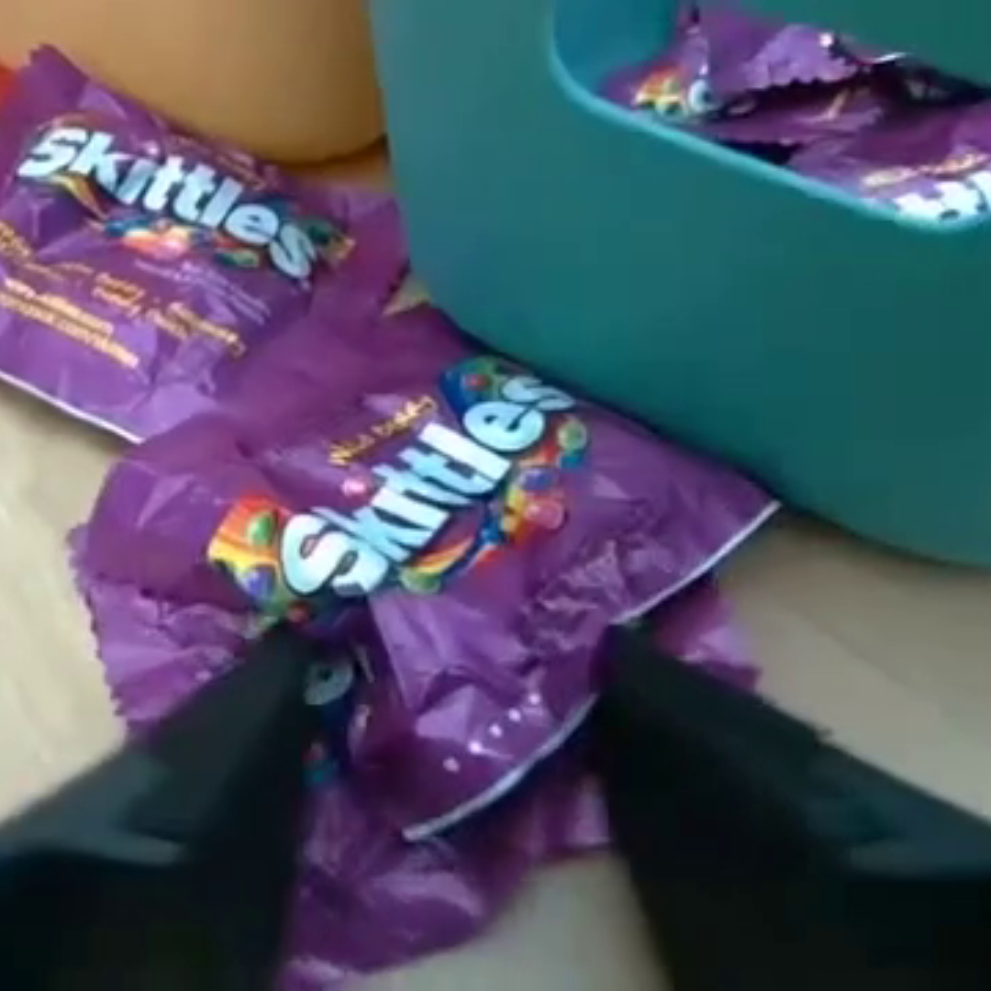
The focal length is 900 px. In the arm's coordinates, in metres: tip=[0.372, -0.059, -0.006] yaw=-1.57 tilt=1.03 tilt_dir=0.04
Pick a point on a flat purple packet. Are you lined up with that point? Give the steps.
Flat purple packet: at (422, 524)
Spot straight below the gripper: (459, 654)
Gap right in the picture ≈ -0.004 m
Gap up in the picture ≈ 0.014 m
Picture right, in the arm's axes = (cos(yaw), sin(yaw)) = (cos(-1.57), sin(-1.57)) = (0.001, -1.000)
Picture up, in the arm's axes = (-sin(yaw), cos(yaw)) = (1.000, 0.001)
Move = gap right · picture right + gap up · picture up = -0.004 · (0.001, -1.000) + 0.014 · (1.000, 0.001) = (0.014, 0.004) m
Goal = tip + move = (0.372, -0.059) + (0.014, 0.004) = (0.386, -0.055) m
Length of the move = √(0.014² + 0.004²) = 0.015 m
Lined up (within 0.02 m)? 0.015 < 0.02, so yes
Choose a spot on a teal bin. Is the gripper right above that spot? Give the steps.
Teal bin: at (807, 359)
Spot straight below the gripper: (459, 654)
Gap right in the picture ≈ 0.043 m
Gap up in the picture ≈ 0.028 m
Picture right, in the arm's axes = (cos(yaw), sin(yaw)) = (cos(-1.57), sin(-1.57)) = (0.001, -1.000)
Picture up, in the arm's axes = (-sin(yaw), cos(yaw)) = (1.000, 0.001)
Move = gap right · picture right + gap up · picture up = 0.043 · (0.001, -1.000) + 0.028 · (1.000, 0.001) = (0.028, -0.043) m
Goal = tip + move = (0.372, -0.059) + (0.028, -0.043) = (0.400, -0.102) m
Length of the move = √(0.028² + (-0.043)²) = 0.051 m
Lined up (within 0.02 m)? 0.051 ≥ 0.02, so no
